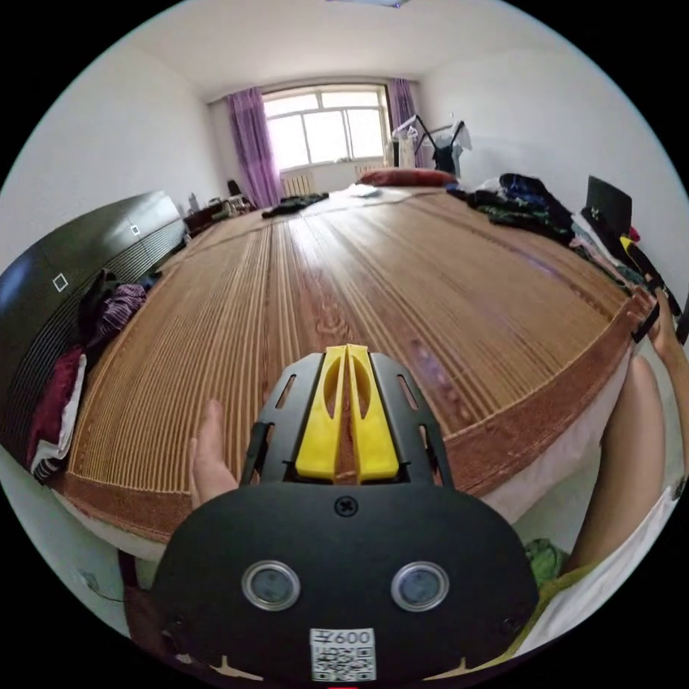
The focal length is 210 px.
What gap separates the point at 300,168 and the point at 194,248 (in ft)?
14.332

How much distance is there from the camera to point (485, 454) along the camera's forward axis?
0.672ft

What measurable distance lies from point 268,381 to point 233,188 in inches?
214.92

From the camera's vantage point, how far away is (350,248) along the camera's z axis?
0.687 metres

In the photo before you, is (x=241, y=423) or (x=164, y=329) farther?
(x=164, y=329)

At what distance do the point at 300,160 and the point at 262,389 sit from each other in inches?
227.10

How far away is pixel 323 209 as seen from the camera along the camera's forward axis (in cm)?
125.6

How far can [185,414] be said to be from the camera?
0.985 feet

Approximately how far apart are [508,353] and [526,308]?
17.1 cm

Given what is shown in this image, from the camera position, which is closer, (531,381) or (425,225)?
(531,381)

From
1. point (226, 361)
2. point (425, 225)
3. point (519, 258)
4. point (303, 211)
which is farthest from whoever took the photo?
point (303, 211)

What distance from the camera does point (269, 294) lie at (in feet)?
1.786

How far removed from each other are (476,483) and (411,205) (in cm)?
136.1

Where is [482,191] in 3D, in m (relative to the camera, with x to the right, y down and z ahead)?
(0.830, -0.928, 0.905)

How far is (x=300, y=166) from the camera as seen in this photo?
3.920 meters

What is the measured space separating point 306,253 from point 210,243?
1004 mm

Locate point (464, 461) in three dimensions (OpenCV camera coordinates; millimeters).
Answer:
(146, 140, 206)

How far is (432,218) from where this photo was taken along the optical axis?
86.7 centimetres

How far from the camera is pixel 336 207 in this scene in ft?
4.103

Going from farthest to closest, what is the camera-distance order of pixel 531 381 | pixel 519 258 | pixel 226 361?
pixel 519 258, pixel 226 361, pixel 531 381

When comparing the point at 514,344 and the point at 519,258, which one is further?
the point at 519,258

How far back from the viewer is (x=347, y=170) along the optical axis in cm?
416.6

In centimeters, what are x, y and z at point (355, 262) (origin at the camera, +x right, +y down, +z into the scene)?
(3.2, -24.7, 60.4)
